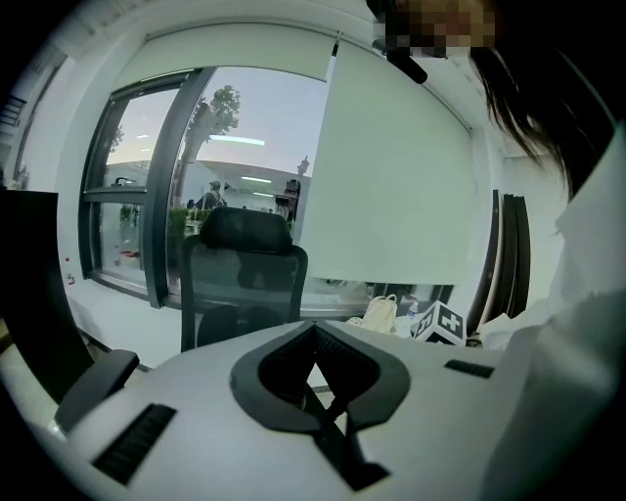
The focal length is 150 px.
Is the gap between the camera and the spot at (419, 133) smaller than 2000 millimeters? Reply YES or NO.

YES

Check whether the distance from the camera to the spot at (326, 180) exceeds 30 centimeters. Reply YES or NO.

YES

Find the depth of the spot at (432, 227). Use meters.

I'd estimate 0.932 meters.

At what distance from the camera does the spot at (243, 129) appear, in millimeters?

Roughly 613 millimeters.

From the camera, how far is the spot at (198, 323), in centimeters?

Approximately 41.3 centimeters.

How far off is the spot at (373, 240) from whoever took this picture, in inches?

Looks like 32.3 inches.

